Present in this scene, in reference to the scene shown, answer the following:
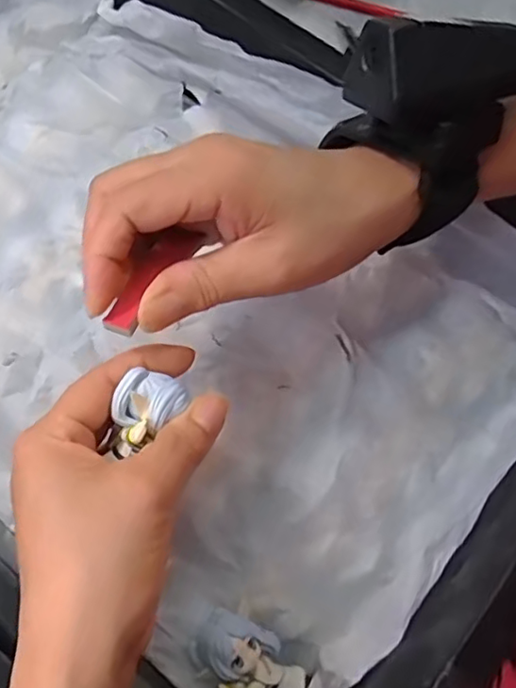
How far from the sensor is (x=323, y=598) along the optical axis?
0.301m

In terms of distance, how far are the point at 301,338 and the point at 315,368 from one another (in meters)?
0.018

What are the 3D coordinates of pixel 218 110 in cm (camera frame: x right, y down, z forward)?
(-2.8, -14.2, 36.9)

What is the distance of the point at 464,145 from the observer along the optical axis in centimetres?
24.1

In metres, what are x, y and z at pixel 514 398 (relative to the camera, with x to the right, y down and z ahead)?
(0.132, 0.030, 0.354)

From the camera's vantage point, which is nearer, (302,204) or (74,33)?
(302,204)

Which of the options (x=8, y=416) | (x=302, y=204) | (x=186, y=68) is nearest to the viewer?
(x=302, y=204)

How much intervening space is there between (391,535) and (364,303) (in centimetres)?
12.5

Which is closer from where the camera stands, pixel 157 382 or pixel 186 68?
pixel 157 382

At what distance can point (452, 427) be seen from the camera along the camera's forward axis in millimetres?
343

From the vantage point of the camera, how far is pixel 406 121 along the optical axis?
0.744 ft

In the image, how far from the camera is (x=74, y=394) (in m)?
0.219

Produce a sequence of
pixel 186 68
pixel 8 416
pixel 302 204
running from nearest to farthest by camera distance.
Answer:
pixel 302 204
pixel 8 416
pixel 186 68

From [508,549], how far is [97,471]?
199 mm

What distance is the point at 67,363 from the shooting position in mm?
300

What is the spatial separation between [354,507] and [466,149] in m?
0.171

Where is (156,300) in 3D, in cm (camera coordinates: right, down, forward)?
(-4.1, -1.7, 22.5)

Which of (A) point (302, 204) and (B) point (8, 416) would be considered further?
(B) point (8, 416)

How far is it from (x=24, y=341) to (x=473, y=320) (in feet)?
0.812

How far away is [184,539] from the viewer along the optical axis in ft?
0.979

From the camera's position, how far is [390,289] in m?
0.357

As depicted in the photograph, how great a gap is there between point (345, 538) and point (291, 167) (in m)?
0.184

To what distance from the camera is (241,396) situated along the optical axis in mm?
321
